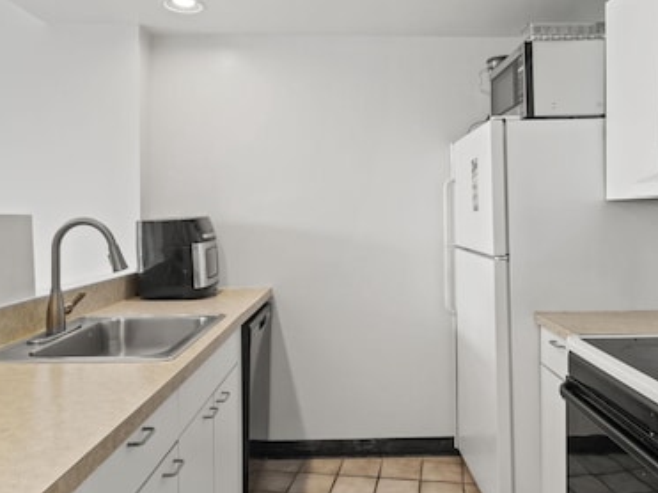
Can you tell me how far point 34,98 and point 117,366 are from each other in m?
2.02

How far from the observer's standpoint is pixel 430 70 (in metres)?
3.23

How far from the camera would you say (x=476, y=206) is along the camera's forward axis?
2488mm

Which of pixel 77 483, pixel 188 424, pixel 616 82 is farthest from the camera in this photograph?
pixel 616 82

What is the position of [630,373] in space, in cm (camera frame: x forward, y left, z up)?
(148, -74, -31)

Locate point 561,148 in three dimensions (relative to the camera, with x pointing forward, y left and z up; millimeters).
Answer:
(2260, -879, 372)

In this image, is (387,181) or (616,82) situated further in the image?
(387,181)

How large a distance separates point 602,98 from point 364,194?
132 cm

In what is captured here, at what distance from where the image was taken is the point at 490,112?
3058mm

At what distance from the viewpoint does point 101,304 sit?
269 cm

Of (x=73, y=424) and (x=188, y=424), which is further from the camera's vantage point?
(x=188, y=424)

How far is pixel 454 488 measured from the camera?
285 centimetres

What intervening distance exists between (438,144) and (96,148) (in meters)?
1.76

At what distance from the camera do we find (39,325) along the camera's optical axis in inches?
83.3

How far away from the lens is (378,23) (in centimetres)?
300

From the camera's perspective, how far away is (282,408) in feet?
10.8

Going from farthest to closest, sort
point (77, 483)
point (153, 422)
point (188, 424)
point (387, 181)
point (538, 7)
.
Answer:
1. point (387, 181)
2. point (538, 7)
3. point (188, 424)
4. point (153, 422)
5. point (77, 483)

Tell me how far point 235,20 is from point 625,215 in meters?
1.99

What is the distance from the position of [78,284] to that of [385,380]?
1.60 m

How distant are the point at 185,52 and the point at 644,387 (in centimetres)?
273

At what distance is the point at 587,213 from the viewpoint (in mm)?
2265

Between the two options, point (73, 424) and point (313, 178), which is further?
point (313, 178)

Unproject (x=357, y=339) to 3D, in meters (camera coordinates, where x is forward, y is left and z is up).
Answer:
(3.27, -0.16, -0.50)
